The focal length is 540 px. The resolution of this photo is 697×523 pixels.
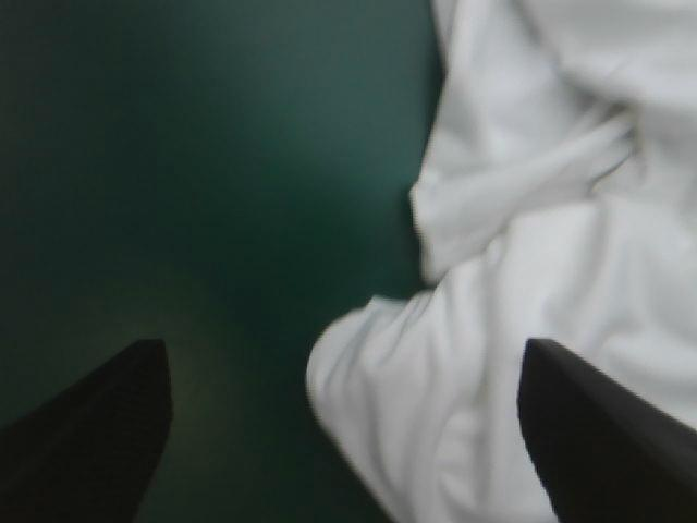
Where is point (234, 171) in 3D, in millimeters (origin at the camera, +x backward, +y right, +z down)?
(-248, -50, -29)

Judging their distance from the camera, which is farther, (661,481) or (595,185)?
(595,185)

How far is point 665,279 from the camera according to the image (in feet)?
0.782

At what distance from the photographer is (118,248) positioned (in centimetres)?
25.1

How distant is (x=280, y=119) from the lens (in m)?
0.247

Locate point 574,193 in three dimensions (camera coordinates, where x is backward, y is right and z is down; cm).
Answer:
(-25.1, 10.7, -1.9)

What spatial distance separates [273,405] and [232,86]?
5.93 inches

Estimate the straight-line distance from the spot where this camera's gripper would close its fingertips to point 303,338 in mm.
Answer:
138

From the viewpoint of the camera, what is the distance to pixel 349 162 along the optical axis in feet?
0.816

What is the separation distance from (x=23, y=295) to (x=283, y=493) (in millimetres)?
153

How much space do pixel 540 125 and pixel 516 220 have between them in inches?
1.76

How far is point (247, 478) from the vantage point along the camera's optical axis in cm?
26.0

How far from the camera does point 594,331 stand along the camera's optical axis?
23.7 centimetres

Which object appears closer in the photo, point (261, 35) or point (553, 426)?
point (553, 426)

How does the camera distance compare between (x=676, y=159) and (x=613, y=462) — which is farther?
(x=676, y=159)

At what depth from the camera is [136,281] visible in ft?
0.828

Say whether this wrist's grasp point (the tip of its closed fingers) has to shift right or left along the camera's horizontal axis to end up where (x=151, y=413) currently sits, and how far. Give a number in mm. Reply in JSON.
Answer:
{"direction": "left", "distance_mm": 40}

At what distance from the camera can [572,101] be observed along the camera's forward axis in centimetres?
24.7

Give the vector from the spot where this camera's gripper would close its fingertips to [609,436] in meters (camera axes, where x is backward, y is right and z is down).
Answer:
(0.035, 0.040, 0.000)

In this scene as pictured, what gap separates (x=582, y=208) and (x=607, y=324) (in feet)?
0.172

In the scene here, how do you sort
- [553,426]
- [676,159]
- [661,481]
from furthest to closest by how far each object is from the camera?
[676,159]
[553,426]
[661,481]

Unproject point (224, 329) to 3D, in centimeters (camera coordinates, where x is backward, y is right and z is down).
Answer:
(-25.5, -5.6, 4.5)

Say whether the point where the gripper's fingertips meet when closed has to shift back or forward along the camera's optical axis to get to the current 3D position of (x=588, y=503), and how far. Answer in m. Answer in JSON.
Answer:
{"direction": "back", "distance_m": 0.029}

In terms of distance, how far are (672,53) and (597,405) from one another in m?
0.212

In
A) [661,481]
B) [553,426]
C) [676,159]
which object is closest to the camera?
[661,481]

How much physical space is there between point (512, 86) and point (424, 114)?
0.136 feet

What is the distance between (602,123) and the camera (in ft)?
0.810
